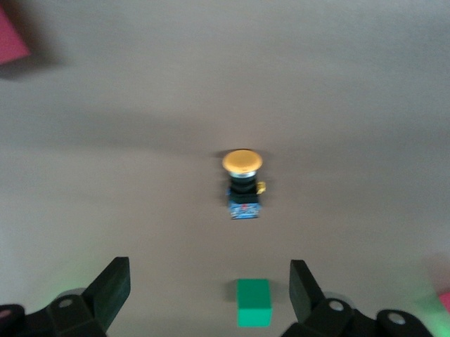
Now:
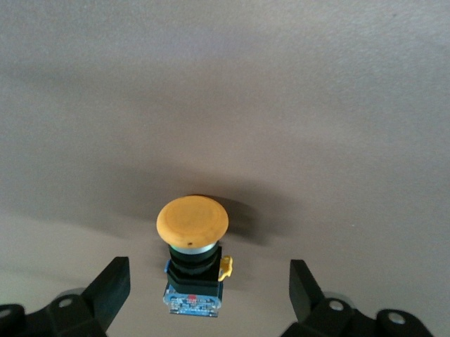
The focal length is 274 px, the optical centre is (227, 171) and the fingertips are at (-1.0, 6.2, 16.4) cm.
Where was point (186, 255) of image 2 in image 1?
[240, 179]
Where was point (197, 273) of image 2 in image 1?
[246, 190]
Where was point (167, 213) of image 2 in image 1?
[228, 158]
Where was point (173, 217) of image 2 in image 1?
[231, 160]
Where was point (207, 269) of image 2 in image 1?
[251, 187]
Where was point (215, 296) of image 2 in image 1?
[257, 203]
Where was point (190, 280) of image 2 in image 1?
[242, 194]
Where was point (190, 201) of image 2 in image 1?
[241, 152]
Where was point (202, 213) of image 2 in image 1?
[247, 157]
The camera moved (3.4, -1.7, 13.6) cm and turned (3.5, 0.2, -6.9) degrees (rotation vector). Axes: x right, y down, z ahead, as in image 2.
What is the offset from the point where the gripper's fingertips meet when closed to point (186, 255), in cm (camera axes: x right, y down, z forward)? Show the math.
Same point in image 1: (240, 179)
Lens distortion: small
Corrected for the turn = (240, 179) rotated by (-3.5, -0.2, 6.9) degrees = (237, 197)
Parallax in y = 197 - 255 = -58 px
Pixels from centre = 197 - 171 = 26 px
Depth = (focal length * move down - pixels from centre * move ahead) / parallax = (274 * (-1.7) - 26 * 13.6) / (-58) = (-465.8 - 353.6) / (-58) = -819.4 / (-58) = 14.1 cm
Right of the camera = (x - centre x) * depth / focal length = (186 - 227) * 14.1 / 274 = -2.1 cm
Down from the camera = (y - centre y) * depth / focal length = (255 - 171) * 14.1 / 274 = 4.3 cm
From the fingertips = (right, down, depth) - fingertips = (-2.1, 4.3, 14.1) - (-1.0, 6.2, 16.4) = (-1.1, -1.9, -2.3) cm
Would the fingertips close on that exact spot? no
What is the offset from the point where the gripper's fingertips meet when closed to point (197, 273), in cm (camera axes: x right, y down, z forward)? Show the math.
Same point in image 1: (246, 190)
Lens distortion: small
Corrected for the turn = (246, 190) rotated by (-3.5, -0.2, 6.9) degrees = (242, 209)
Parallax in y = 209 - 273 = -64 px
Pixels from centre = 209 - 171 = 38 px
Depth = (focal length * move down - pixels from centre * move ahead) / parallax = (274 * (-1.7) - 38 * 13.6) / (-64) = (-465.8 - 516.8) / (-64) = -982.6 / (-64) = 15.4 cm
Right of the camera = (x - centre x) * depth / focal length = (197 - 227) * 15.4 / 274 = -1.7 cm
Down from the camera = (y - centre y) * depth / focal length = (273 - 171) * 15.4 / 274 = 5.7 cm
From the fingertips = (right, down, depth) - fingertips = (-1.7, 5.7, 15.4) - (-1.0, 6.2, 16.4) = (-0.7, -0.5, -1.0) cm
Would the fingertips close on that exact spot? yes
